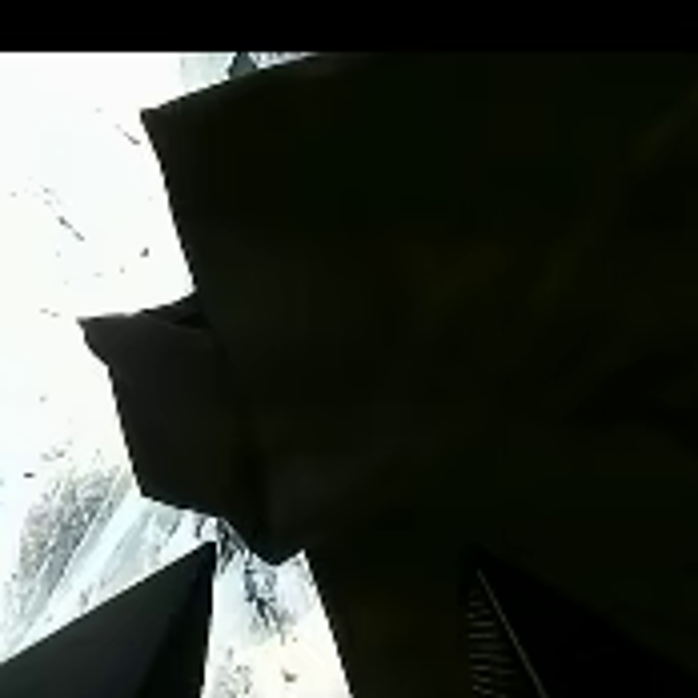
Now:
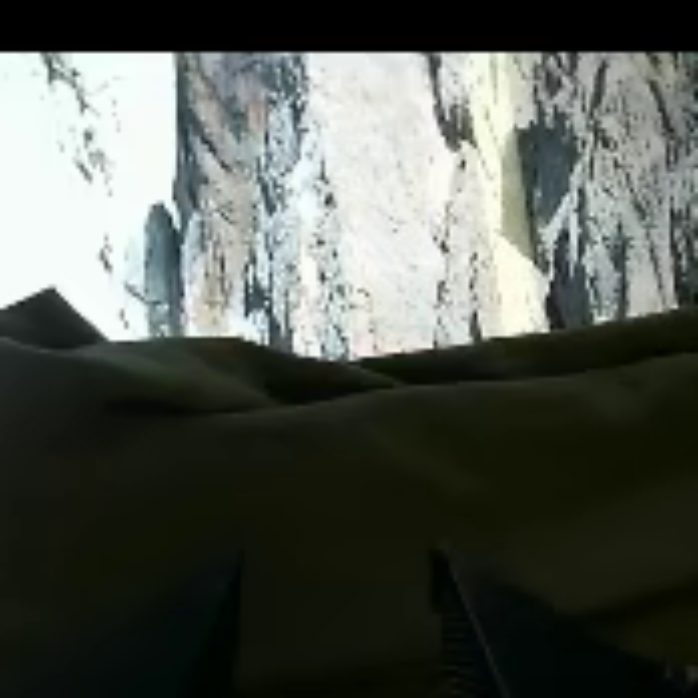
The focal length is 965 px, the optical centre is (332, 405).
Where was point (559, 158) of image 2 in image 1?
out of view
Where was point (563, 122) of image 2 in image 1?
out of view
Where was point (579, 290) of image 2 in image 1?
out of view
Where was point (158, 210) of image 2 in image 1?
out of view
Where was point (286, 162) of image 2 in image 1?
out of view
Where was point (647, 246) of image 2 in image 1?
out of view
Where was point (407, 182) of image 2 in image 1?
out of view
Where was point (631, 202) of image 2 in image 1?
out of view
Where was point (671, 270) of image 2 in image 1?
out of view
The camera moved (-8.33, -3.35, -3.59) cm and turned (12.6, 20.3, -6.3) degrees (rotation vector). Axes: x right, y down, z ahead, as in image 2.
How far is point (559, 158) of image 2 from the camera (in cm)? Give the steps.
In image 1: out of view, so can't triangulate
Estimated depth ~ 50.6 cm
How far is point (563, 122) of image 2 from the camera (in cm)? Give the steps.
In image 1: out of view, so can't triangulate
Estimated depth ~ 50.8 cm
